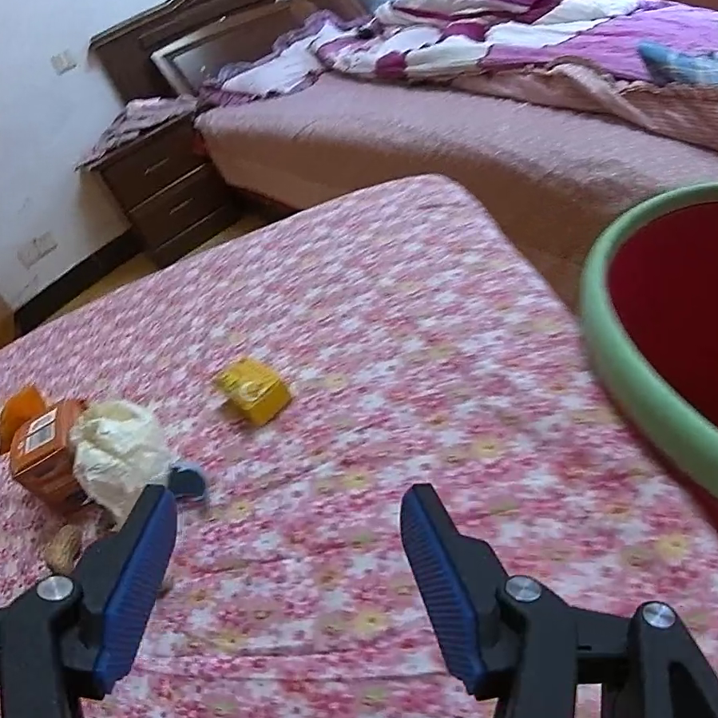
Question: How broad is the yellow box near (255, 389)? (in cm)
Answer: 2.8

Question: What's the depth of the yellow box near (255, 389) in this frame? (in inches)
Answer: 10.5

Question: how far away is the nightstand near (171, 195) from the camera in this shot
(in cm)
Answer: 177.4

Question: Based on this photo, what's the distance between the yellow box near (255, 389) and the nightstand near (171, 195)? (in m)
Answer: 1.709

